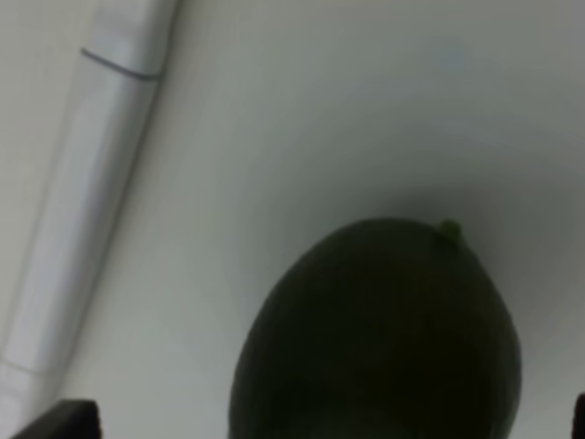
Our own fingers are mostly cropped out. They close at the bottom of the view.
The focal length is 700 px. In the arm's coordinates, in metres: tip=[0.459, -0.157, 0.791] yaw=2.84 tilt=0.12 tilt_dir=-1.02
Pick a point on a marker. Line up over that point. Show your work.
Marker: at (77, 222)
Where the gripper would land: (343, 408)
Gap right in the image ≈ -0.075 m
Gap up in the image ≈ 0.018 m
Image right, in the arm's axes = (cos(yaw), sin(yaw)) = (cos(2.84), sin(2.84)) = (-0.955, 0.297)
Image up, in the arm's axes = (-sin(yaw), cos(yaw)) = (-0.297, -0.955)
Move = gap right × image right + gap up × image up = -0.075 × (-0.955, 0.297) + 0.018 × (-0.297, -0.955) = (0.066, -0.039) m
New position = tip + move = (0.459, -0.157) + (0.066, -0.039) = (0.525, -0.196) m
Length of the move = √(0.066² + (-0.039)²) = 0.077 m
Already lined up (within 0.02 m)? 0.077 ≥ 0.02, so no
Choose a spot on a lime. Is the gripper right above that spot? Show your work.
Lime: at (375, 374)
Where the gripper would land: (343, 408)
Gap right in the image ≈ 0.006 m
Gap up in the image ≈ 0.005 m
Image right, in the arm's axes = (cos(yaw), sin(yaw)) = (cos(2.84), sin(2.84)) = (-0.955, 0.297)
Image up, in the arm's axes = (-sin(yaw), cos(yaw)) = (-0.297, -0.955)
Move = gap right × image right + gap up × image up = 0.006 × (-0.955, 0.297) + 0.005 × (-0.297, -0.955) = (-0.007, -0.003) m
New position = tip + move = (0.459, -0.157) + (-0.007, -0.003) = (0.452, -0.160) m
Length of the move = √((-0.007)² + (-0.003)²) = 0.008 m
Lined up (within 0.02 m)? 0.008 < 0.02, so yes
